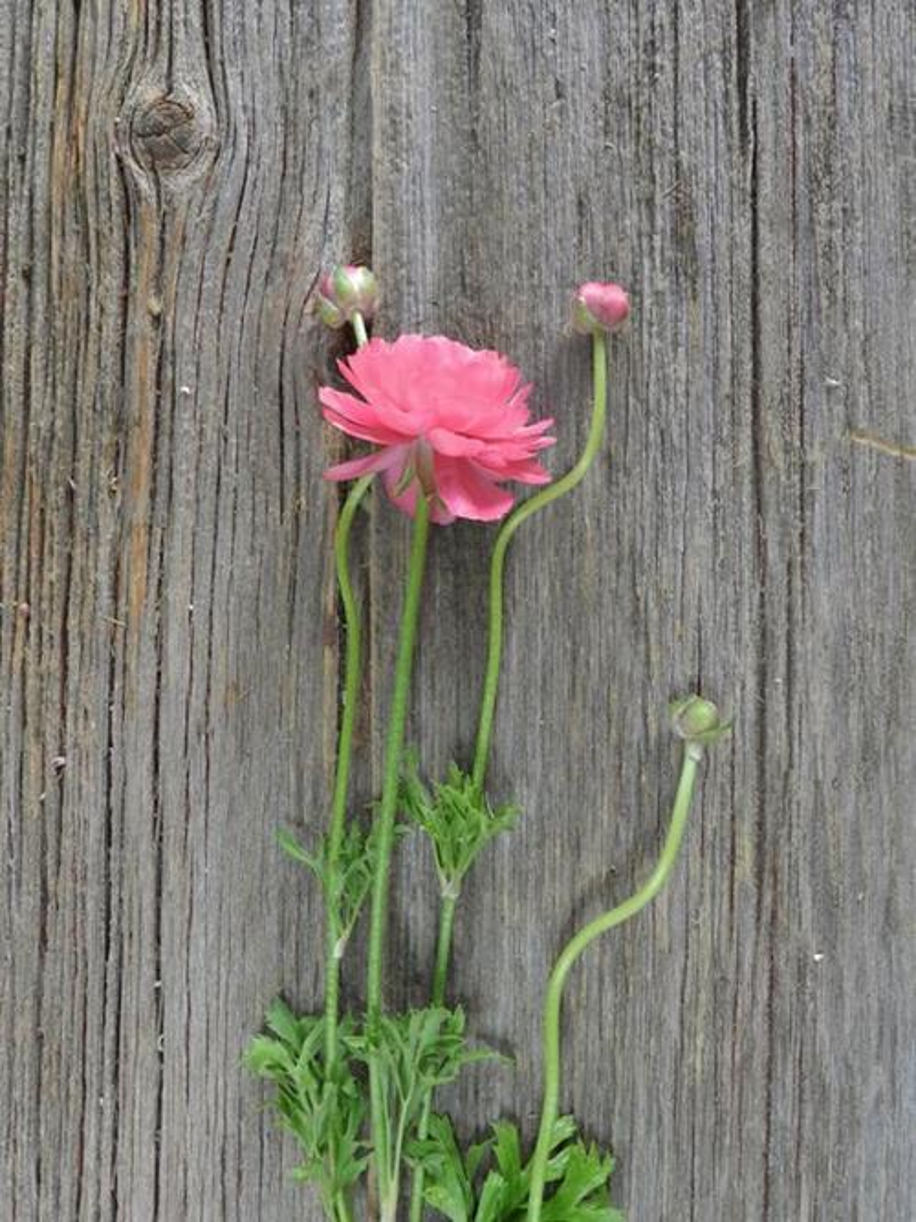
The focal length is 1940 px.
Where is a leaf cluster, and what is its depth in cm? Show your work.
Location: (314, 1098)
Endpoints: (277, 999), (347, 1188)
Span in the image = √((347 - 277)² + (1188 - 999)²) = 202 px
Actual span ≈ 6.0 cm
Distance = focal length × actual span / span in the image = 1940 × 6.0 / 202 = 57.6 cm
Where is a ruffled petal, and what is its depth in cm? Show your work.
Location: (469, 491)
Endpoints: (436, 468), (504, 515)
Span in the image = √((504 - 436)² + (515 - 468)²) = 83 px
Actual span ≈ 2.4 cm
Distance = focal length × actual span / span in the image = 1940 × 2.4 / 83 = 56.1 cm
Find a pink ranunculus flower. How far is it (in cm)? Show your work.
Location: (438, 425)
Endpoints: (341, 372), (548, 480)
Span in the image = √((548 - 341)² + (480 - 372)²) = 233 px
Actual span ≈ 6.6 cm
Distance = focal length × actual span / span in the image = 1940 × 6.6 / 233 = 55.0 cm
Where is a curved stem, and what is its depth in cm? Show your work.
Location: (341, 755)
Endpoints: (330, 1063), (358, 480)
Span in the image = √((358 - 330)² + (1063 - 480)²) = 584 px
Actual span ≈ 17.6 cm
Distance = focal length × actual span / span in the image = 1940 × 17.6 / 584 = 58.5 cm
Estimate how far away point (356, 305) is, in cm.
58.3
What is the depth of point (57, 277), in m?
0.603
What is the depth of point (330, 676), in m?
0.604
